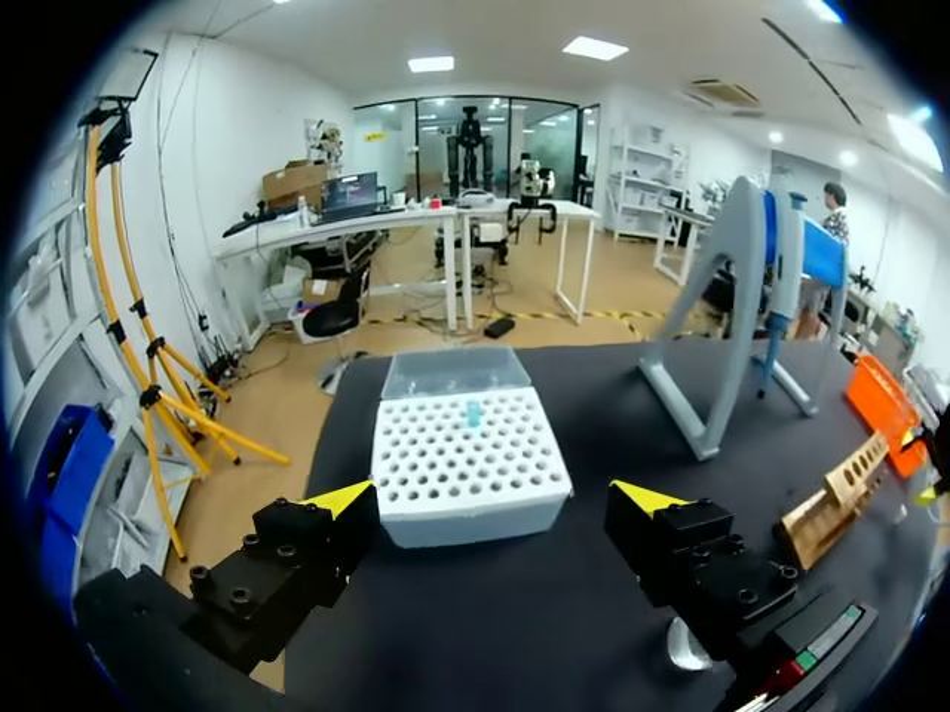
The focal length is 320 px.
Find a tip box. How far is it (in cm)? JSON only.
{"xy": [468, 453], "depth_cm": 21.0}
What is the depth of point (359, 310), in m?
1.32
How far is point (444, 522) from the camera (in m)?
0.18
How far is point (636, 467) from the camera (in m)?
0.27
